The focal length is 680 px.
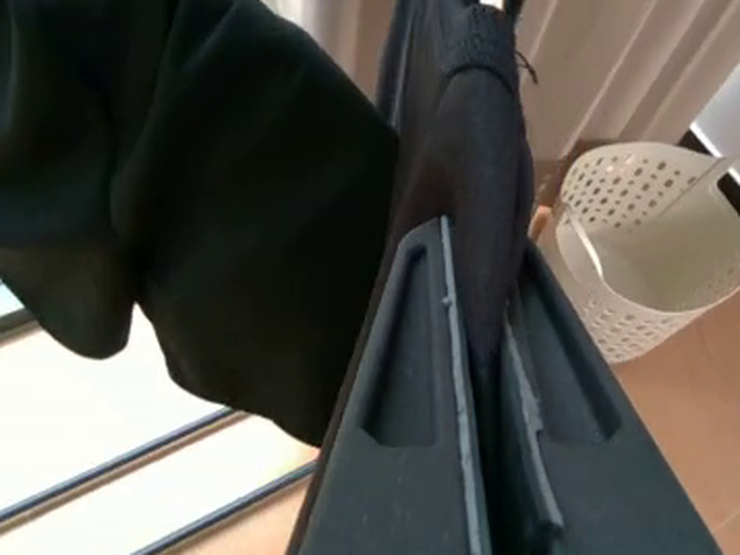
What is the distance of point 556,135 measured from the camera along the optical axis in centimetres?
119.4

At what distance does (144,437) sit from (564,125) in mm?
945

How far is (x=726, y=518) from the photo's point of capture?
1.238 meters

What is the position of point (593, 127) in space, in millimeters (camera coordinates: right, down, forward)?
(423, -284, 1239)

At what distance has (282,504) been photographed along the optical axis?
3.999 ft

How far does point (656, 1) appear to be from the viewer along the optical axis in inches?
37.90

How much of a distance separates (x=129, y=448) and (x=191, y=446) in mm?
107

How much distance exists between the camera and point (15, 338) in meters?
1.324

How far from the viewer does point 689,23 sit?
1071 millimetres

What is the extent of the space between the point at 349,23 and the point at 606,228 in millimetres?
909

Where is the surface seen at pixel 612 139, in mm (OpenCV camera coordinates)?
(490, -279, 1324)

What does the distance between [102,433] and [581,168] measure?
39.85 inches

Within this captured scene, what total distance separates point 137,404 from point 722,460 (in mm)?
1146

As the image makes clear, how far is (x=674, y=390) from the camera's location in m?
1.379

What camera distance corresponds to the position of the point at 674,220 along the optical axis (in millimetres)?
1382

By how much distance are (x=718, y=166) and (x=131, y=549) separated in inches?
49.49

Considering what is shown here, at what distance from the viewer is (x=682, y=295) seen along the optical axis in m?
1.375

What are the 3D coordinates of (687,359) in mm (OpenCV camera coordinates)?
(694, 179, 1424)
